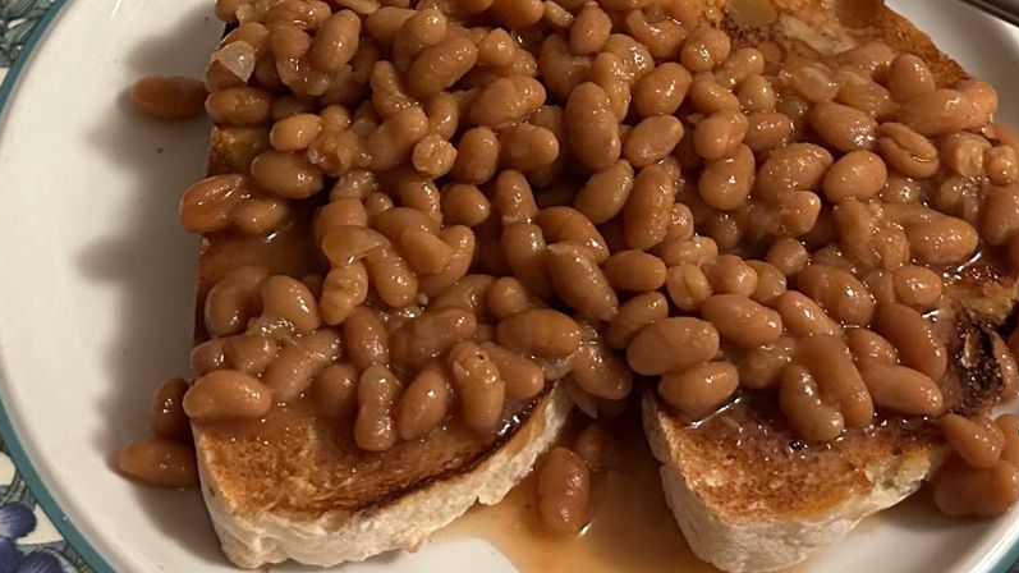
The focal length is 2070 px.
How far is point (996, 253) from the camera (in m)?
0.345
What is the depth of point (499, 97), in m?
0.339
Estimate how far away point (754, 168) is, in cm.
34.0
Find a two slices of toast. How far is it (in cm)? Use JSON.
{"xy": [693, 458], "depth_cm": 32.4}
